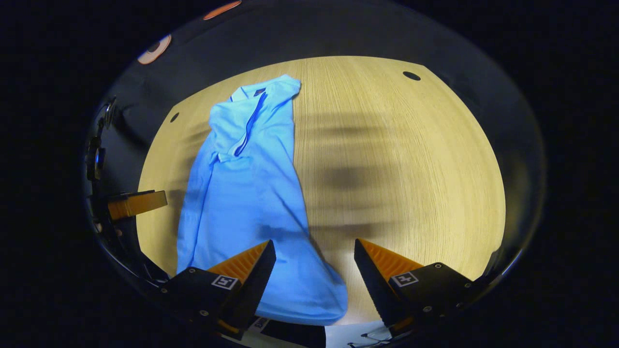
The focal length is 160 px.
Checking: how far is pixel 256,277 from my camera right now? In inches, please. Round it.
3 in
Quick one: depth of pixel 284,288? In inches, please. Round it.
6 in
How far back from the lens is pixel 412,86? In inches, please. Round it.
10 in
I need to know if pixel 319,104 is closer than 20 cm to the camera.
no
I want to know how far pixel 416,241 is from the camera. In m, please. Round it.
0.15 m
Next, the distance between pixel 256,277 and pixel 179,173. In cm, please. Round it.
34 cm
